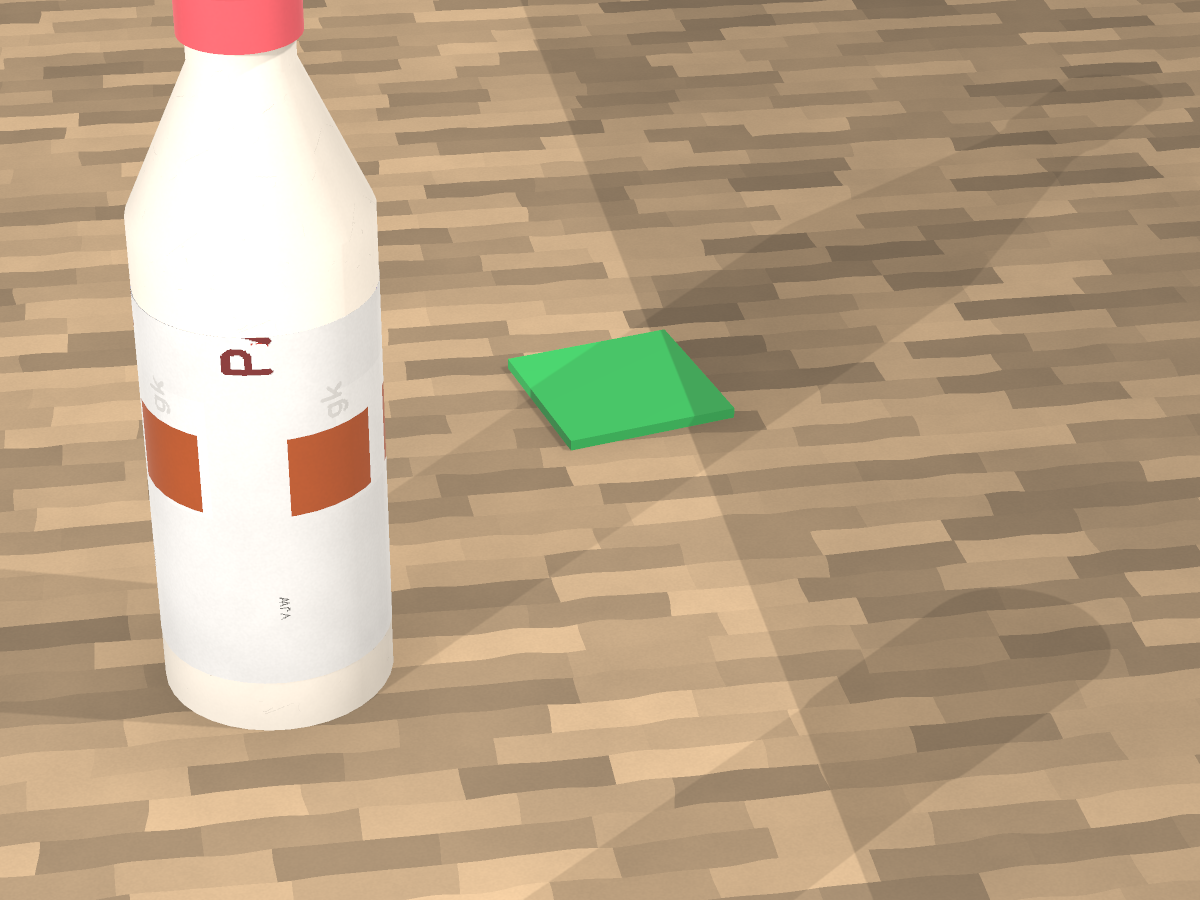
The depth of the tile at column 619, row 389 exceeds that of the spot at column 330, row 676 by 149 millimeters.
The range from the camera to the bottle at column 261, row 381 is 633 millimeters.
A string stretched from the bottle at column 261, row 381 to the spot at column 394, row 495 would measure 156 millimeters.
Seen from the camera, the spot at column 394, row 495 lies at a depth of 784 millimeters.
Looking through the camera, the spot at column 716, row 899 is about 632 millimeters away.
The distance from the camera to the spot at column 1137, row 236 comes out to 935 millimeters.
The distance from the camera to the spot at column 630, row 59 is 1066 millimeters.
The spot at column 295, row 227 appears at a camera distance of 619 millimeters.
